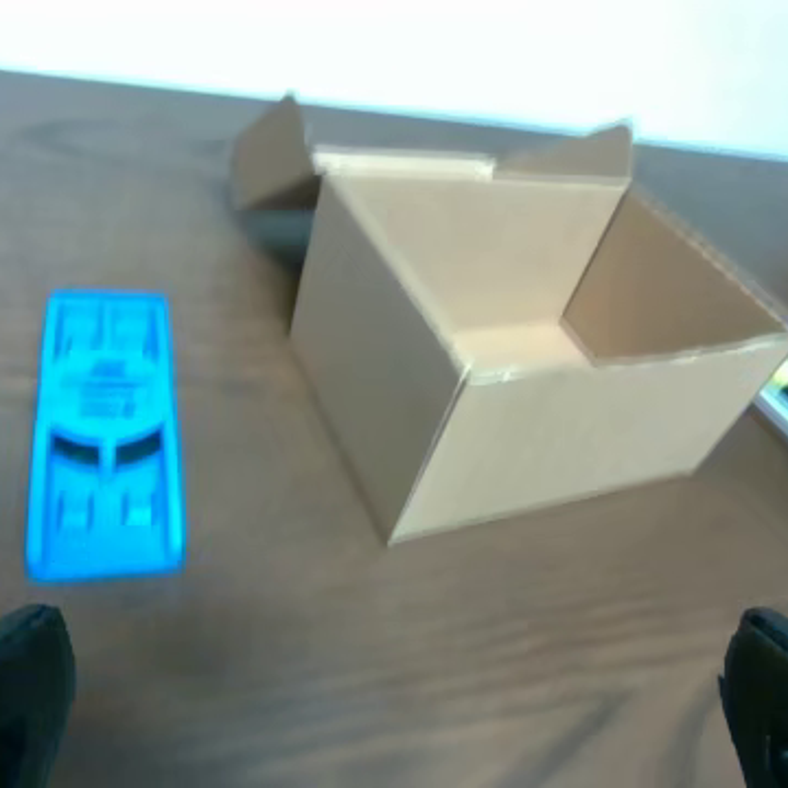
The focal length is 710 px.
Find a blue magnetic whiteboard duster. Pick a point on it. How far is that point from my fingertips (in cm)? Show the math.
Where the fingertips would meet: at (385, 645), depth: about 9.5 cm
Blue magnetic whiteboard duster: at (108, 480), depth: about 27.1 cm
Ahead = object depth - fingertip depth = 27.1 - 9.5 = 17.6 cm
Right of the fingertips: about -10.8 cm
Down from the fingertips: about -0.1 cm
Distance = sqrt(ahead^2 + right^2 + down^2) = sqrt(17.6^2 + (-10.8)^2 + (-0.1)^2) = 20.6 cm
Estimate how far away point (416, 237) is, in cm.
35.7
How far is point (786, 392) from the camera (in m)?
0.473
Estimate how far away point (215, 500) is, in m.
0.296
